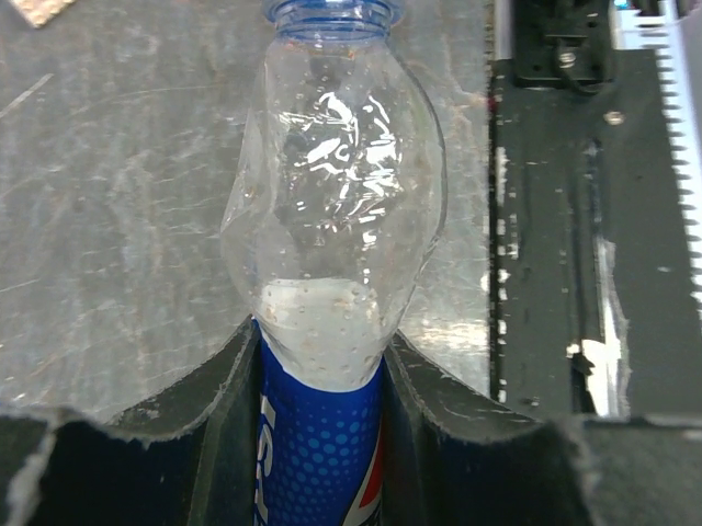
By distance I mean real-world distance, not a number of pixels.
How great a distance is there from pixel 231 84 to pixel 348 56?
316mm

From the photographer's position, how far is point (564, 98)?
0.344 meters

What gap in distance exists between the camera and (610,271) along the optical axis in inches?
11.71

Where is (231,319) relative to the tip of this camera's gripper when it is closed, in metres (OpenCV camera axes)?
(-0.069, 0.018, 0.160)

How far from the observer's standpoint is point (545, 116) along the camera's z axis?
0.341 m

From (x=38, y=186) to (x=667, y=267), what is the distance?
1.463 feet

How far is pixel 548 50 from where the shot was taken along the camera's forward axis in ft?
1.160

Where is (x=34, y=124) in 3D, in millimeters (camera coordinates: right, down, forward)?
(-265, -116, 381)

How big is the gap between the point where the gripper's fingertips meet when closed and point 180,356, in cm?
18.9

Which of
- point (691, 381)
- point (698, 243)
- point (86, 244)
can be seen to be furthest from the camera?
point (86, 244)

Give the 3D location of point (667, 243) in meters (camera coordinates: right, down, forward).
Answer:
(0.194, -0.012, 0.300)

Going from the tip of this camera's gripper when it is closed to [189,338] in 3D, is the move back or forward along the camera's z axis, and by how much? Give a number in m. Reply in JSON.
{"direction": "forward", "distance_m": 0.157}

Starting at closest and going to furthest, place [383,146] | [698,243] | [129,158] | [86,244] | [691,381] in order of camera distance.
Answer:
[383,146] → [691,381] → [698,243] → [86,244] → [129,158]

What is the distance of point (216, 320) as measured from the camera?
30.9 centimetres

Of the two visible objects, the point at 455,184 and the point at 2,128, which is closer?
the point at 455,184

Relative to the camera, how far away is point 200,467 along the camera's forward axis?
61 millimetres

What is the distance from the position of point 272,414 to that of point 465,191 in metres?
0.260

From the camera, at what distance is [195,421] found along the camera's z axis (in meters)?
0.069

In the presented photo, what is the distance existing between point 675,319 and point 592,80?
172mm

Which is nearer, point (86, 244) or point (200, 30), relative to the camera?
point (86, 244)

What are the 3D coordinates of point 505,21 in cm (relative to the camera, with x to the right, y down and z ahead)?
(12.0, -18.9, 37.5)

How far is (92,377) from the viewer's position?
0.990 feet

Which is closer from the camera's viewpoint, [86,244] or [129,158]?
[86,244]

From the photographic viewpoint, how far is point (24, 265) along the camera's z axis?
33.5 centimetres

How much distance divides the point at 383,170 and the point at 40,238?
34.9cm

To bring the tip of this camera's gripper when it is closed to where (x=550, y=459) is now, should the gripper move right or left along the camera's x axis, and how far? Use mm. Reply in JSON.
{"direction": "right", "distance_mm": 26}

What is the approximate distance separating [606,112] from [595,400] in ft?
0.646
